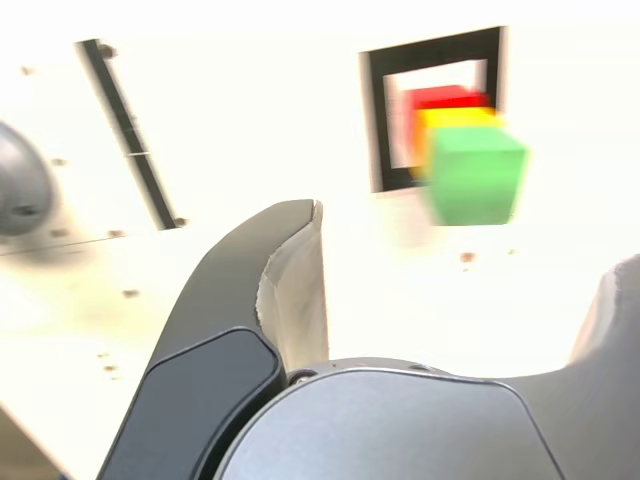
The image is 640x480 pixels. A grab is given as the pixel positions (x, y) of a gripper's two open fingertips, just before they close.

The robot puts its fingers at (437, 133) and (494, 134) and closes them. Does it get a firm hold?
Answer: No

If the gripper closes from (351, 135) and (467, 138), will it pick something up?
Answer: No

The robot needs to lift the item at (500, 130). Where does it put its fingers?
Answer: [[397, 171], [532, 143]]

